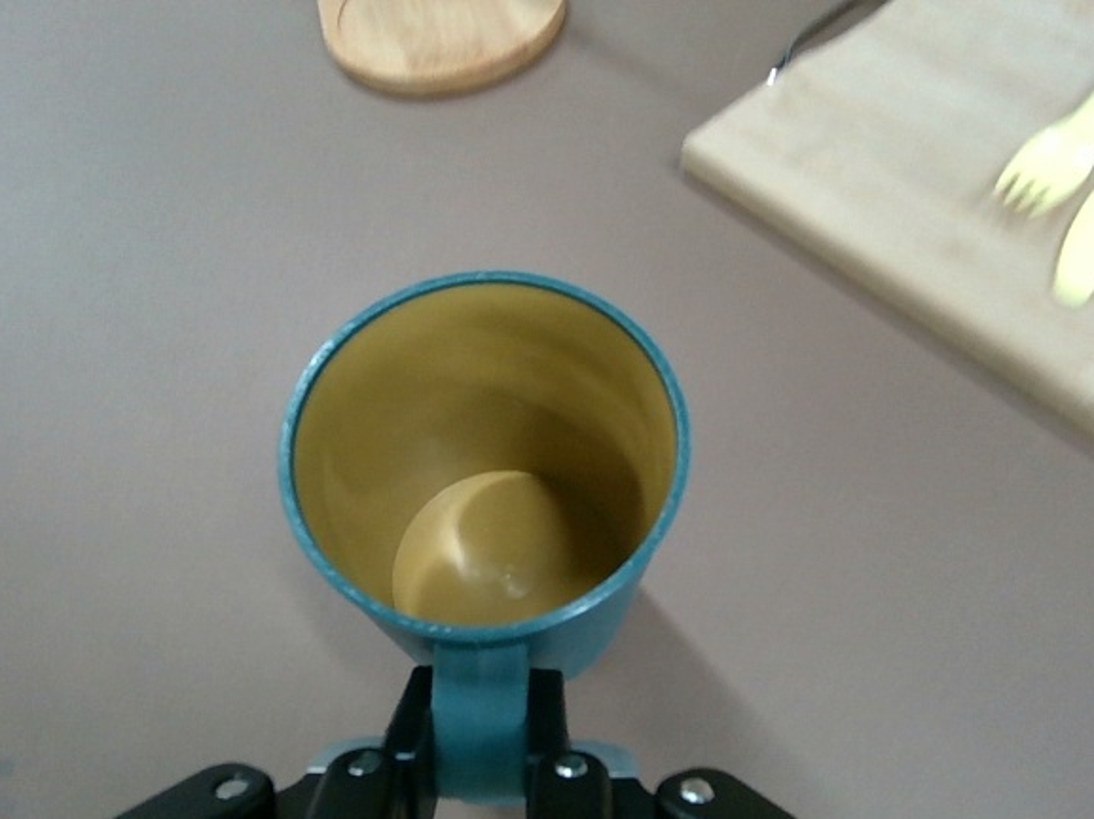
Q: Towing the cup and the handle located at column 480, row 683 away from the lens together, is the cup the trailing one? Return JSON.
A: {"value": "no"}
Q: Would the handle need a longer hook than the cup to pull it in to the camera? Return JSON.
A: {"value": "no"}
